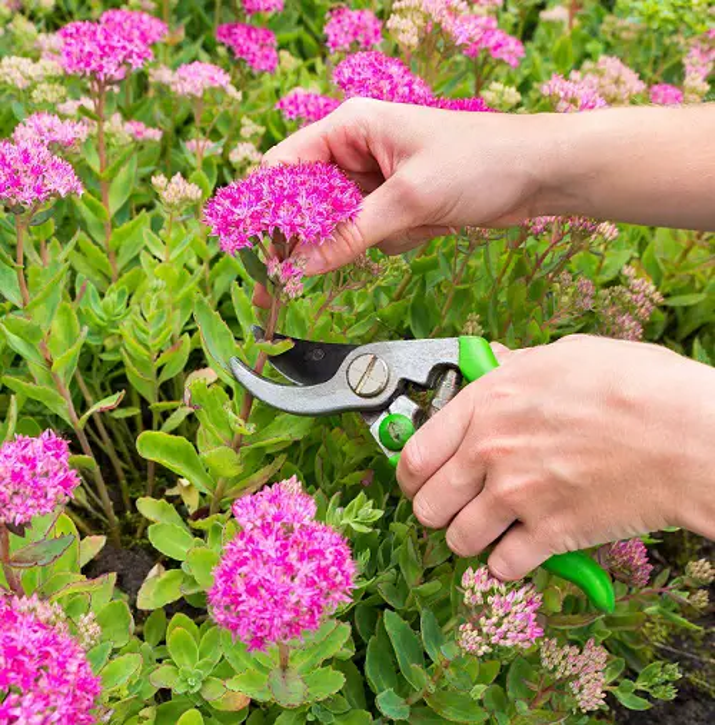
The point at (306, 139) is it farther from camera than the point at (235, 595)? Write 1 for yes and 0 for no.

1

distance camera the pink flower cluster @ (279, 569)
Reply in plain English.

In this image, the depth of the pink flower cluster @ (279, 569) is roughly 64.0 centimetres.

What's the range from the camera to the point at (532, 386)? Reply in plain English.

The point at (532, 386) is at a depth of 68.2 centimetres.

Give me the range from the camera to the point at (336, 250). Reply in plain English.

The distance between the lens and the point at (336, 250) is 75.7 centimetres.

